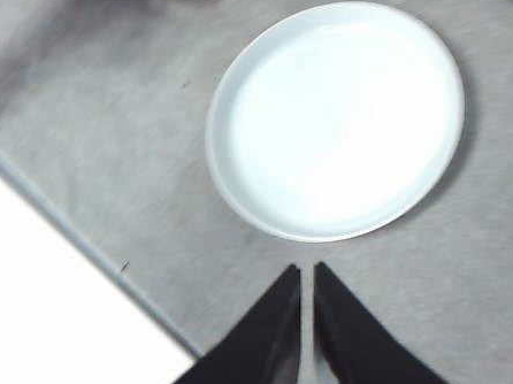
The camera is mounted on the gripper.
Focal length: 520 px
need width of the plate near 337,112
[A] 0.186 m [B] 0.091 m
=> A
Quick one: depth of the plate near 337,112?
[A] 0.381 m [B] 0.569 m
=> A
